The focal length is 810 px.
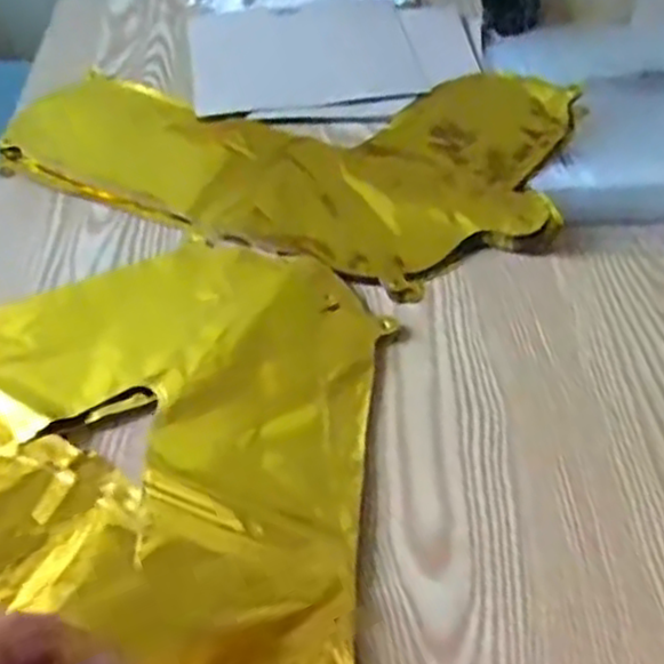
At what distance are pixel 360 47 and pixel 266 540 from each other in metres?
0.50

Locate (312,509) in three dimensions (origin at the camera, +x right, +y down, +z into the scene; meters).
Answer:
(-0.010, 0.091, 0.411)

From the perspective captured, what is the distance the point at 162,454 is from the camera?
16.82 inches

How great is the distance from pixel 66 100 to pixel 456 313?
0.38 m

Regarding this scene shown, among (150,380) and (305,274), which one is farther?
(305,274)

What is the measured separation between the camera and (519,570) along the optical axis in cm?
39.7

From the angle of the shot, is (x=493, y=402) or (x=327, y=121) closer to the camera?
(x=493, y=402)

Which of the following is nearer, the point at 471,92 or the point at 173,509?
the point at 173,509

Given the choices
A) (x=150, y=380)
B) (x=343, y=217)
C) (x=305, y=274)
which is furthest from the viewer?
(x=343, y=217)

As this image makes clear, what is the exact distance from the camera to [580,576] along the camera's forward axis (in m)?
0.39

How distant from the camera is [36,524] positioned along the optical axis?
15.63 inches

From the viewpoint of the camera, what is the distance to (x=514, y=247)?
1.803ft

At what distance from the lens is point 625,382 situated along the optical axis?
1.557ft

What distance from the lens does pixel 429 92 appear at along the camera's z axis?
26.33 inches

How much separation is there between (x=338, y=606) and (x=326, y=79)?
47.3 cm

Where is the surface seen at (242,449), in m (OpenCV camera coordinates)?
(-0.048, 0.064, 0.435)

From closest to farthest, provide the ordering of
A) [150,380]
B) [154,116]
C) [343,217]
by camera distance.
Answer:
1. [150,380]
2. [343,217]
3. [154,116]

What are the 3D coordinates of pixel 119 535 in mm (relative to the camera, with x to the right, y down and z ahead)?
(-104, 100, 392)

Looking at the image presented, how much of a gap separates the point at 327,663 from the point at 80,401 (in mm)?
200

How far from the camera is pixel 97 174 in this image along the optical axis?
1.985ft

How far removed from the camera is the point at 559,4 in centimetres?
82.3

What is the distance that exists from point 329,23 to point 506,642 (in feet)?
1.95

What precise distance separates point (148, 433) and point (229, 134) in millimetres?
299
